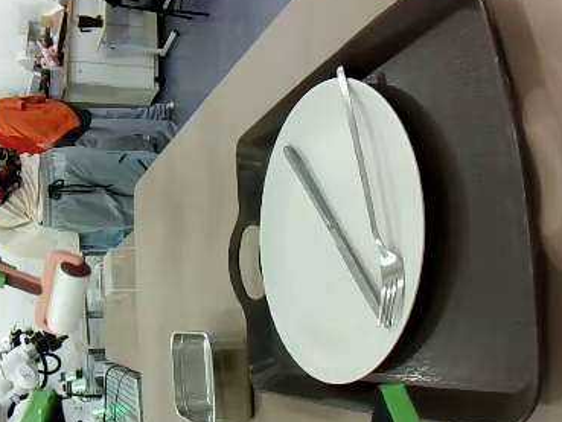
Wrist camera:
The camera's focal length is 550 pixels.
I'm checking: the spot at pixel column 373, row 171 further than 90 centimeters from the camera? Yes or no?
Answer:
No.
I'd like the distance from the camera to the spot at pixel column 111, row 111. Roughly is fine.
Answer:
About 417 centimeters.
Need depth of the spot at pixel column 40, row 185 from the camera. Roughly is fine.
Answer:
About 179 centimeters.
the spot at pixel column 131, row 293 further than 300 centimeters from cam
Yes or no?
Answer:
No.
does the spot at pixel column 156, row 256 sit further than 50 centimeters away from the lens
Yes or no?
Answer:
Yes.
